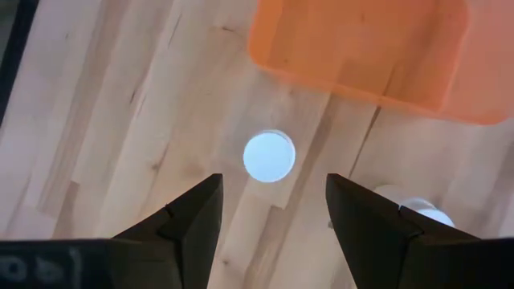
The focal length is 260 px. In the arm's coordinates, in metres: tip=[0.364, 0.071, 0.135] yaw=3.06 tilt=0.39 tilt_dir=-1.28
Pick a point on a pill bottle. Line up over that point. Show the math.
Pill bottle: at (269, 156)
Where the gripper would land: (286, 170)
Error right in the picture ≈ -0.012 m
Error up in the picture ≈ 0.010 m
Picture right, in the arm's axes = (cos(yaw), sin(yaw)) = (cos(3.06), sin(3.06)) = (-0.997, 0.082)
Picture up, in the arm's axes = (-sin(yaw), cos(yaw)) = (-0.082, -0.997)
Move = error right × picture right + error up × picture up = -0.012 × (-0.997, 0.082) + 0.010 × (-0.082, -0.997) = (0.011, -0.011) m
New position = tip + move = (0.364, 0.071) + (0.011, -0.011) = (0.375, 0.060) m
Length of the move = √(0.011² + (-0.011)²) = 0.016 m
Lined up before moving (within 0.02 m)? 0.016 < 0.02, so yes
